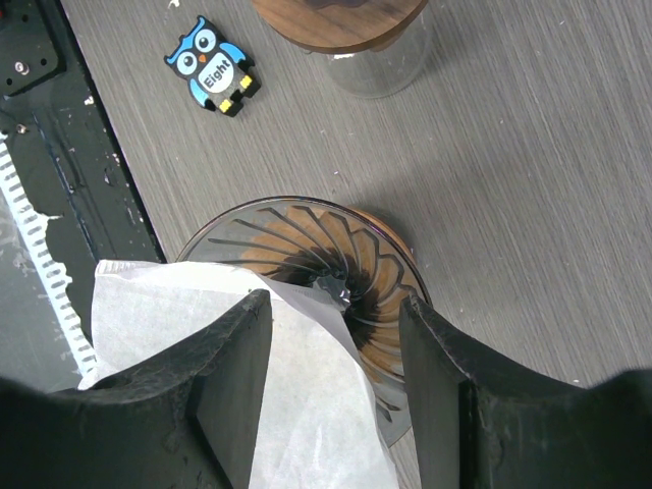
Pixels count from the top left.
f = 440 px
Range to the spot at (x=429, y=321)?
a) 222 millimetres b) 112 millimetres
b) 112 millimetres
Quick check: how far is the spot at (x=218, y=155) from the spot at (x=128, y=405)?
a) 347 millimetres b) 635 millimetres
a) 347 millimetres
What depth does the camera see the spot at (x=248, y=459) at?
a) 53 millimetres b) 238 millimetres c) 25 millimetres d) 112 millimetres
d) 112 millimetres
